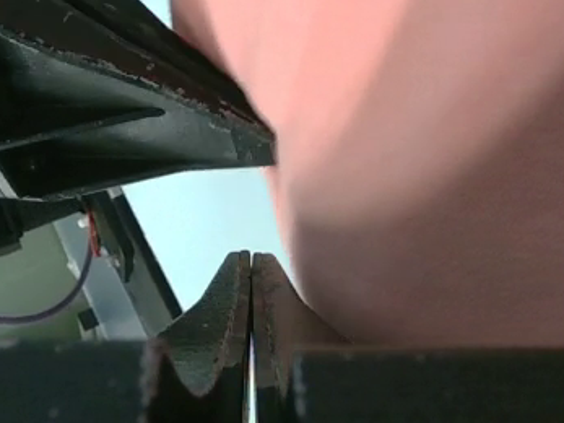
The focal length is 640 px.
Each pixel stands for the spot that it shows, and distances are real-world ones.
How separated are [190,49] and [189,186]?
0.470 feet

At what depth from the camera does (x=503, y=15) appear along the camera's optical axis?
94 mm

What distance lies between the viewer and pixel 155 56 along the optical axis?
0.167m

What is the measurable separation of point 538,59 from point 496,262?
42 mm

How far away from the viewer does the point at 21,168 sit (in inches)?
7.39

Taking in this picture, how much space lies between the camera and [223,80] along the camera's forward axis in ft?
0.581

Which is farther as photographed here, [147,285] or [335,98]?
[147,285]

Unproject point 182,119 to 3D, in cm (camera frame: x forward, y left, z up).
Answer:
(17.1, 2.7, 2.5)

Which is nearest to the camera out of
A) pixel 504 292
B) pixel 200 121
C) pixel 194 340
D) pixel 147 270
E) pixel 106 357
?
pixel 106 357

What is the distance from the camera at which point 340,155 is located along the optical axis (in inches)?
5.99

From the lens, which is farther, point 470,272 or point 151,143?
point 151,143

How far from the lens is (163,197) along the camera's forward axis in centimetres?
37.4

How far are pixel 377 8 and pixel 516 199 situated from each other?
43 mm

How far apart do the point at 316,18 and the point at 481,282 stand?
6.5 cm

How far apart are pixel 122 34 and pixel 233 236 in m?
0.131

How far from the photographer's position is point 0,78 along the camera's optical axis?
17.1cm

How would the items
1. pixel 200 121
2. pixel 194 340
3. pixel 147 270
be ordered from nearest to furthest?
pixel 194 340 < pixel 200 121 < pixel 147 270

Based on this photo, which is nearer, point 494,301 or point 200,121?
point 494,301

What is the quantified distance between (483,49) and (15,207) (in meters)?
0.489

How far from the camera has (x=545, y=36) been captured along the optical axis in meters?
0.090

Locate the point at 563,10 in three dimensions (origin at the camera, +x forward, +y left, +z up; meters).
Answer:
(0.086, -0.038, 0.027)

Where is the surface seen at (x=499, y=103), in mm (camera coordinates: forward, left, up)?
(102, -35, 17)

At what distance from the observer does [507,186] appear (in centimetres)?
10.9
